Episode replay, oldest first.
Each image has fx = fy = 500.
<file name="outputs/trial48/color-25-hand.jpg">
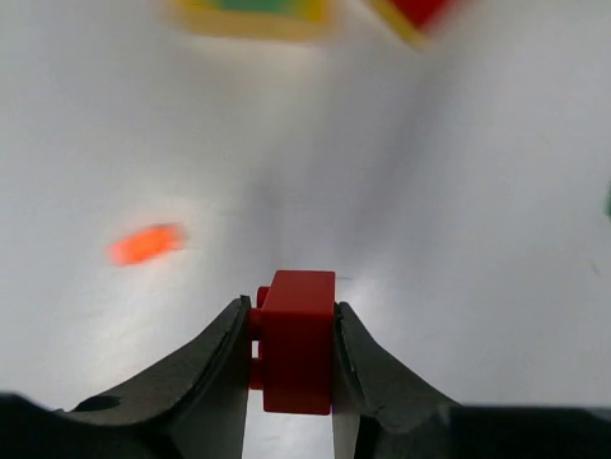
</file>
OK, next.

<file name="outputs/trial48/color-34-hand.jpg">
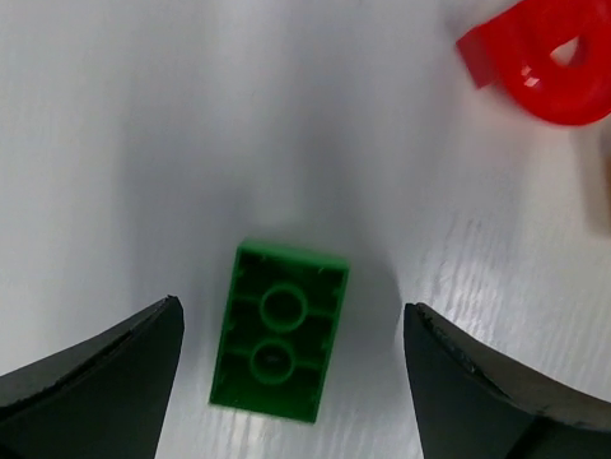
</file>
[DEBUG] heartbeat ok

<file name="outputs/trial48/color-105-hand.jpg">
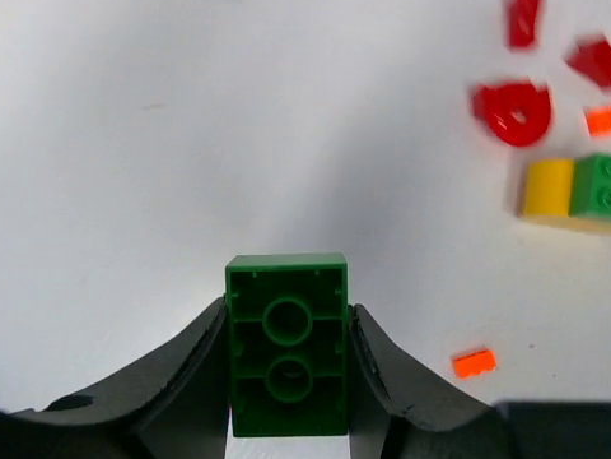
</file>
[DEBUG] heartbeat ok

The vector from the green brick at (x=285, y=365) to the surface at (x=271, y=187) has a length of 20 cm.
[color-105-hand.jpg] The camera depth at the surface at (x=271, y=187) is 32 cm.
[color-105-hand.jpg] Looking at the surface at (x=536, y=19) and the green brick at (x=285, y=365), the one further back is the surface at (x=536, y=19).
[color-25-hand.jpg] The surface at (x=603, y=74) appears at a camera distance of 23 cm.
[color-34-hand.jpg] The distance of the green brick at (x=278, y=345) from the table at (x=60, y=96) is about 10 cm.
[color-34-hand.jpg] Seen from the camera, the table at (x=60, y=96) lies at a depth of 15 cm.
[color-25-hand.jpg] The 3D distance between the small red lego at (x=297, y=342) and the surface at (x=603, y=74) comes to 19 cm.
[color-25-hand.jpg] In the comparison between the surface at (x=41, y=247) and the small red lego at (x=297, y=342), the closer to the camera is the small red lego at (x=297, y=342).
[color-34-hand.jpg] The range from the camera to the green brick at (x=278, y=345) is 14 cm.
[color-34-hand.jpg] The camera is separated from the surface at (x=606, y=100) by 14 cm.
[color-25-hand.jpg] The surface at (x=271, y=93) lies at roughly 22 cm from the camera.
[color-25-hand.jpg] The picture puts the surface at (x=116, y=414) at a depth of 6 cm.
